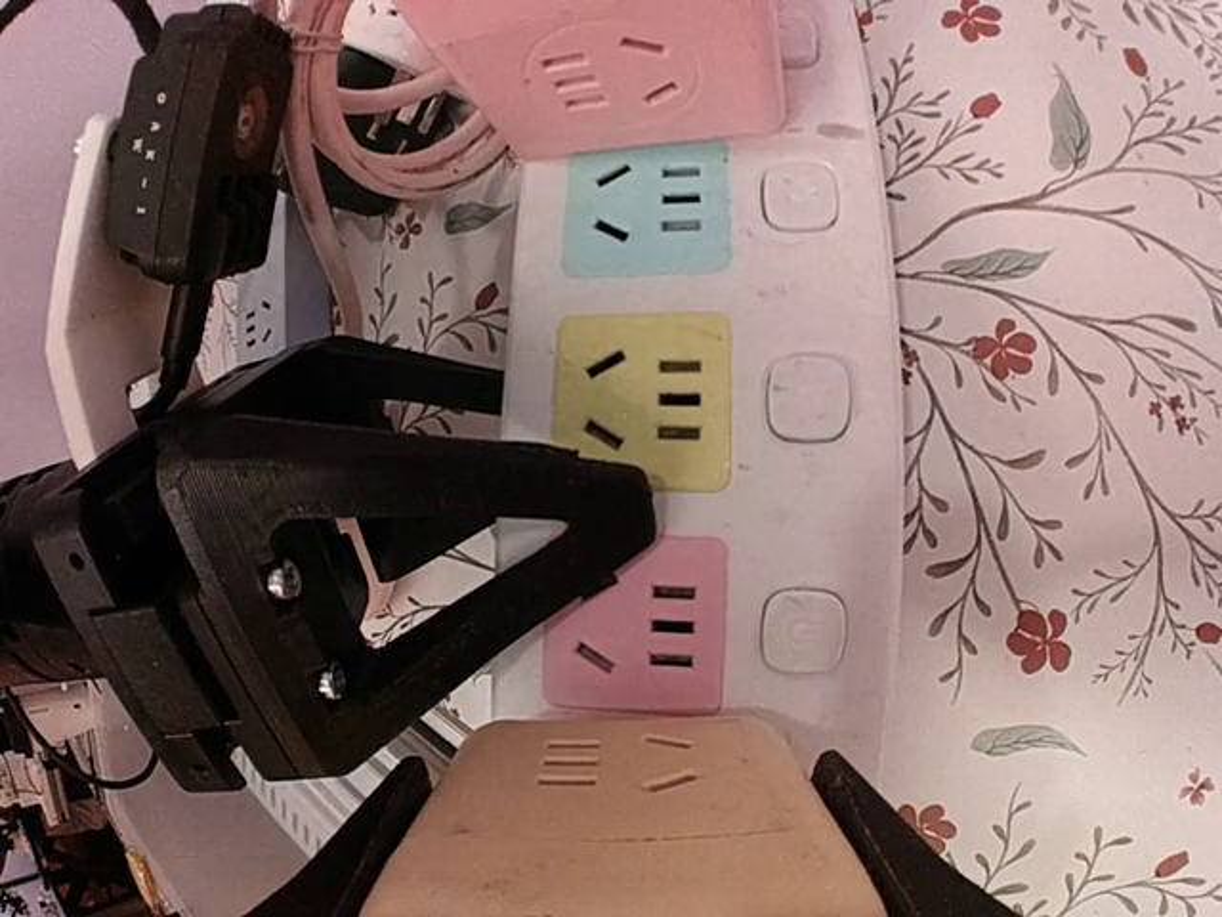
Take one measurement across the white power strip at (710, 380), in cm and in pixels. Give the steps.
Physical span ≈ 7.5 cm
Edges: (509, 372), (900, 388)
Span in the image = √((900 - 509)² + (388 - 372)²) = 391 px
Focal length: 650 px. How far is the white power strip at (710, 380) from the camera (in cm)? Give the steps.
Depth = focal length · physical span / span in the image = 650 · 7.5 / 391 = 12.5 cm
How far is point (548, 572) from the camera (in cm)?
11.1
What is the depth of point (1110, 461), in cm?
12.7
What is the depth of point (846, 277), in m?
0.12
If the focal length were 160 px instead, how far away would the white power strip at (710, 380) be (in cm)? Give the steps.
Depth = focal length · physical span / span in the image = 160 · 7.5 / 391 = 3.1 cm
